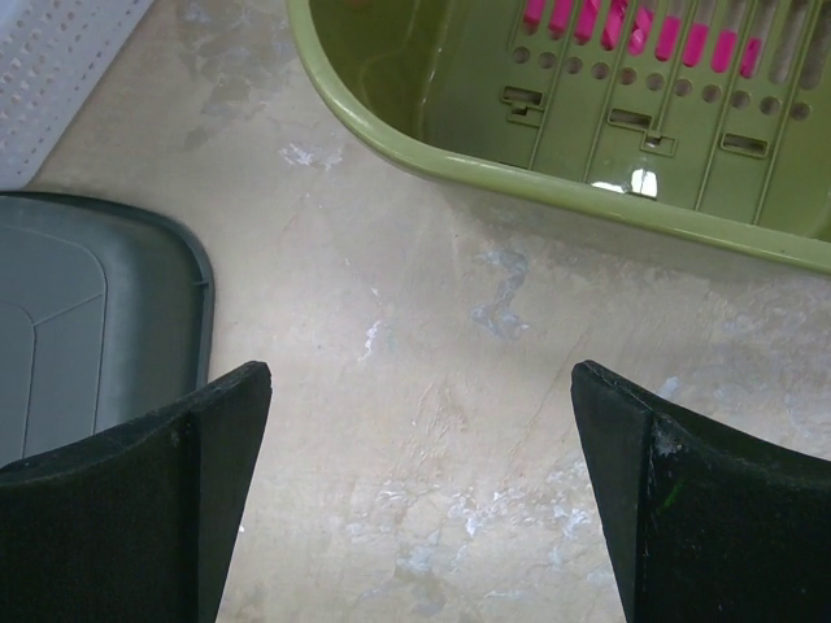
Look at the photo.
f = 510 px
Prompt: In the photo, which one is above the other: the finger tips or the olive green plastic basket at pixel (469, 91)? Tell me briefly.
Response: In the photo, the olive green plastic basket at pixel (469, 91) is above the finger tips.

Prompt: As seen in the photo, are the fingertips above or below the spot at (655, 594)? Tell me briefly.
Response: The fingertips appear above the spot at (655, 594) in the photo.

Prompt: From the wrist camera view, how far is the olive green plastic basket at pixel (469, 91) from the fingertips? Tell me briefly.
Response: The olive green plastic basket at pixel (469, 91) lies roughly 22 cm from the fingertips.

